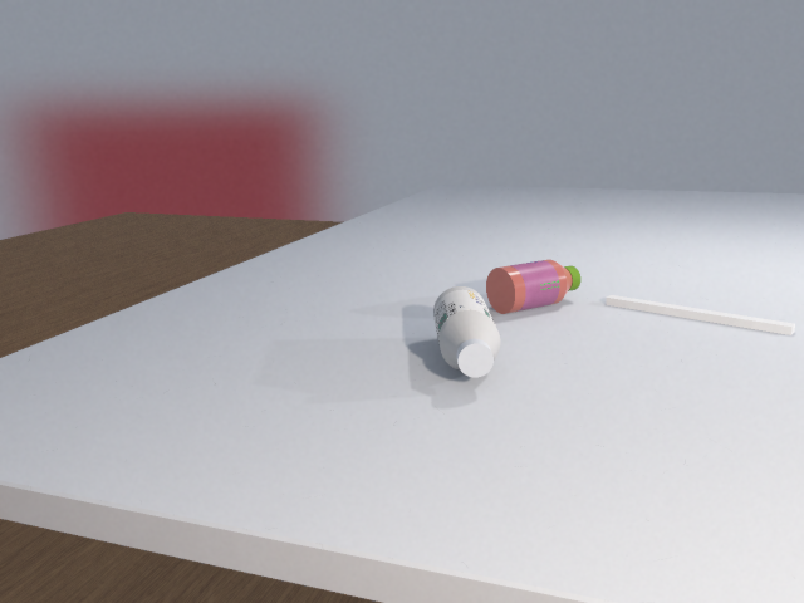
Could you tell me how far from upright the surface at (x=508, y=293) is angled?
0°.
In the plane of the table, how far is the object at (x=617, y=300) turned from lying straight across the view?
38°.
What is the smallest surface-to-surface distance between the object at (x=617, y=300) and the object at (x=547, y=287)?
34 millimetres.
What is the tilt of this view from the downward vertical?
75°.
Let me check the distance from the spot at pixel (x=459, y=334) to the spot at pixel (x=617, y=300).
305 millimetres.
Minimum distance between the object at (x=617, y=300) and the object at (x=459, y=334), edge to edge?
193 millimetres.
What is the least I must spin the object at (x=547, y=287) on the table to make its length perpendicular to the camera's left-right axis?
59°.
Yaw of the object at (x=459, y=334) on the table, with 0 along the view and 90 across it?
1°.
